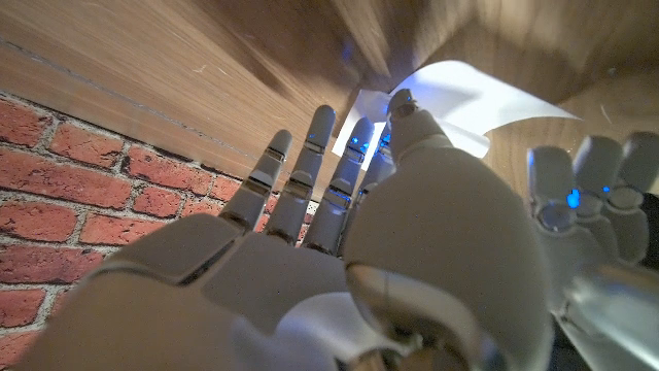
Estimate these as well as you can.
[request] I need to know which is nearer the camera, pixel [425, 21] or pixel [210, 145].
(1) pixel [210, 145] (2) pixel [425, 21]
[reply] (2)
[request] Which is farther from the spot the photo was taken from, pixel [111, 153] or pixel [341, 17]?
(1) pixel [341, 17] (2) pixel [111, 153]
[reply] (2)
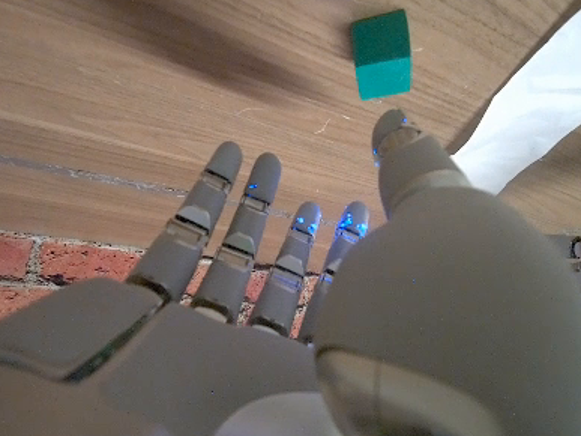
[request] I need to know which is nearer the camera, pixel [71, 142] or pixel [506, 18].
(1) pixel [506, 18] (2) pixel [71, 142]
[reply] (1)
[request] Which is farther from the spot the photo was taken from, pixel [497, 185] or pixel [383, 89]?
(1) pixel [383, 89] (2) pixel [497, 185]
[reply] (2)
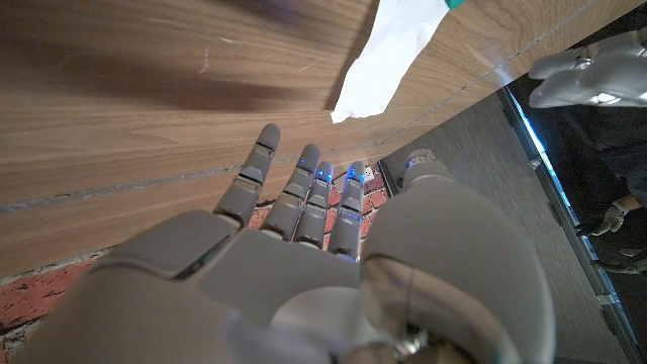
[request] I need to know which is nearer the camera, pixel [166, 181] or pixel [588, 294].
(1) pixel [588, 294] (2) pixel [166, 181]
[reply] (2)
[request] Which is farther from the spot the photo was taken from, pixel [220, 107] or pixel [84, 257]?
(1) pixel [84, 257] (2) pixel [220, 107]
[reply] (1)
